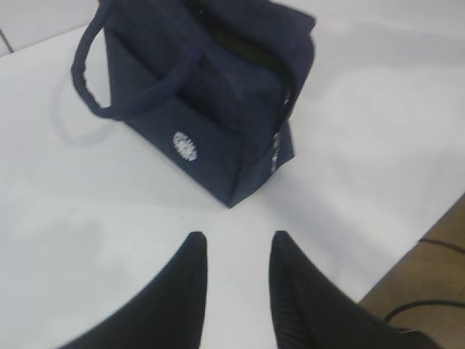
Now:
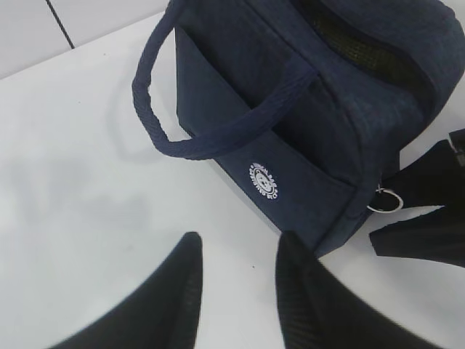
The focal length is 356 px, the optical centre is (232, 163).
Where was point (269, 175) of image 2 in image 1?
[189, 140]
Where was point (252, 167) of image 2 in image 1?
[175, 137]
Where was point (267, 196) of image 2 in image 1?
[189, 159]
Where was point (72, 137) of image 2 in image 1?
[18, 129]
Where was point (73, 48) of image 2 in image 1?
[12, 52]
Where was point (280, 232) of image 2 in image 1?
[206, 191]
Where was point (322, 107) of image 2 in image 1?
[211, 78]
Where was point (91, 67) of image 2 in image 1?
[32, 69]
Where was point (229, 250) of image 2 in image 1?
[164, 209]
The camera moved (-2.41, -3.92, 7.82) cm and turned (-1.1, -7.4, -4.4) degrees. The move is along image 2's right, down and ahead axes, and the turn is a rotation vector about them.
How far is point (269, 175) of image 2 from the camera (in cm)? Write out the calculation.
In image 1: (189, 140)
Lens distortion: small
With the camera's turn undone = (189, 140) rotated by (1.1, 7.4, 4.4) degrees = (237, 132)
Shift in y = 132 - 175 = -43 px
Pixels from centre = 132 - 163 = -31 px
Depth = (focal length * move down - pixels from centre * move ahead) / shift = (356 * (-3.92) - (-31) * 7.82) / (-43) = (-1395.52 - (-242.42)) / (-43) = -1153.1 / (-43) = 26.8 cm
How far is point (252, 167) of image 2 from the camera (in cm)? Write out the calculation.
In image 1: (175, 137)
Lens distortion: small
With the camera's turn undone = (175, 137) rotated by (1.1, 7.4, 4.4) degrees = (224, 128)
Shift in y = 128 - 167 = -39 px
Pixels from centre = 128 - 163 = -35 px
Depth = (focal length * move down - pixels from centre * move ahead) / shift = (356 * (-3.92) - (-35) * 7.82) / (-39) = (-1395.52 - (-273.7)) / (-39) = -1121.82 / (-39) = 28.8 cm
